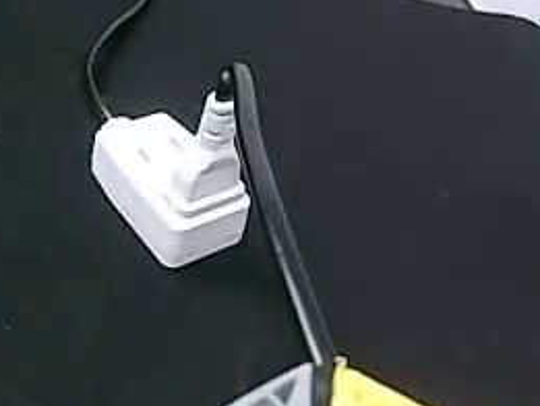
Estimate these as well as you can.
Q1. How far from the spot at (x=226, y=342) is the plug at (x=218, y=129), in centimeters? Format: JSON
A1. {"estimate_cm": 6.0}

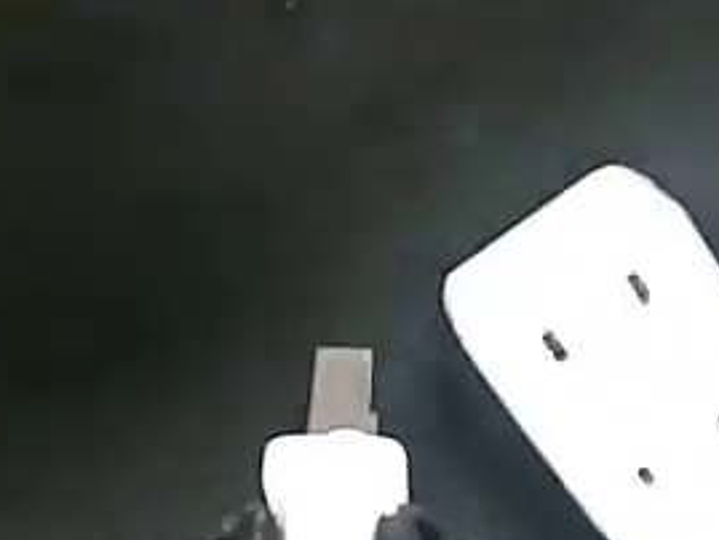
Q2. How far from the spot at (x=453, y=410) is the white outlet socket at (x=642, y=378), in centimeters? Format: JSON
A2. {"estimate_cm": 2.9}

